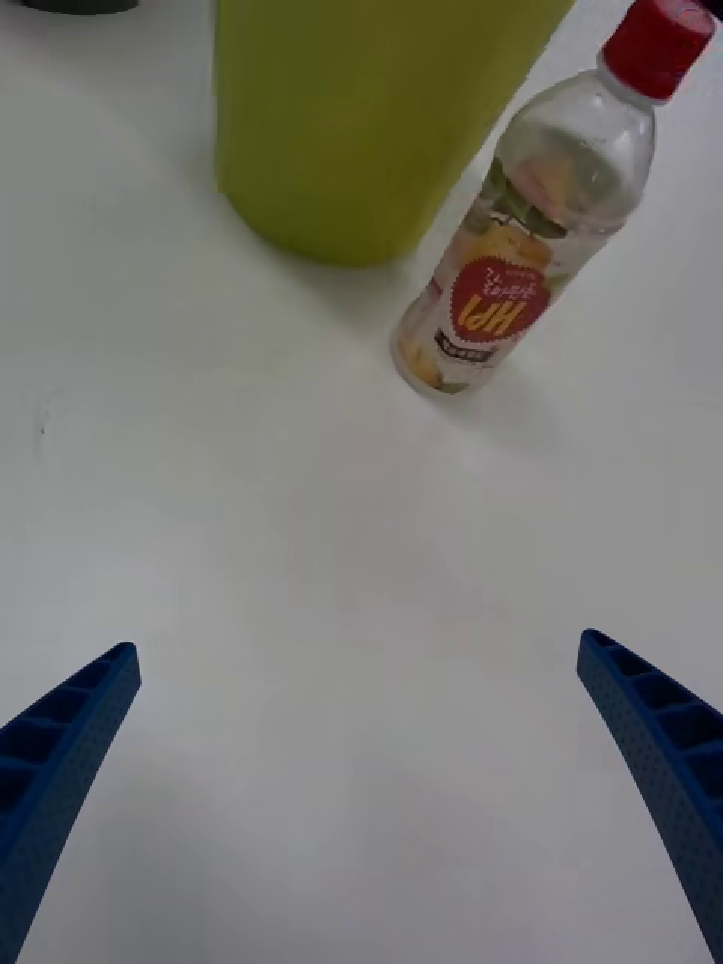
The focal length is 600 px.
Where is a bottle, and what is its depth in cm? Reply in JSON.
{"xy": [520, 243], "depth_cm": 26.1}
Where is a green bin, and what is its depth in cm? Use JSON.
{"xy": [356, 130], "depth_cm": 30.0}
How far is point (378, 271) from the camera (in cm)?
40.0
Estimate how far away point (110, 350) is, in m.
0.314
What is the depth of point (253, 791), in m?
0.242
